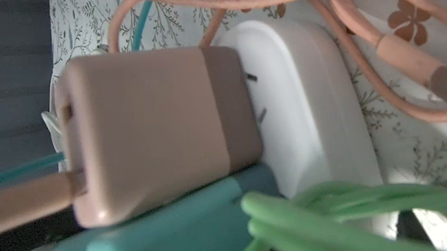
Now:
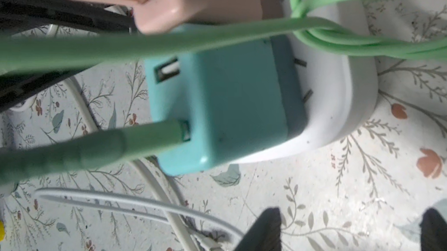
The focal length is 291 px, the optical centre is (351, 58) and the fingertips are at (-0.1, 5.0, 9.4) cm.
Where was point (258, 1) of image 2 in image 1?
[222, 143]
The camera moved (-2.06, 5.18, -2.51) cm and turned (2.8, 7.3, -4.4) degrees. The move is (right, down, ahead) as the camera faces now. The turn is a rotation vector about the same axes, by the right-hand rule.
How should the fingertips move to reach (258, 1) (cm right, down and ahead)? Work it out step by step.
Match in image 1: (222, 143)
Lens distortion: small
Without the rotation = (222, 143) rotated by (-2.8, -7.3, 4.4) degrees = (165, 153)
Parallax in y = 153 - 1 = 152 px
Pixels from centre = 153 - 58 = 95 px
Depth = (focal length * move down - pixels from centre * move ahead) / parallax = (291 * 5.18 - 95 * (-2.51)) / 152 = (1507.38 - (-238.45)) / 152 = 1745.83 / 152 = 11.5 cm
Right of the camera ~ -3.7 cm
Down from the camera ~ -2.1 cm
Offset = (right, down, depth) - fingertips = (-3.7, -2.1, 11.5) - (-0.1, 5.0, 9.4) = (-3.6, -7.1, 2.1) cm
Would the fingertips close on that exact spot? no
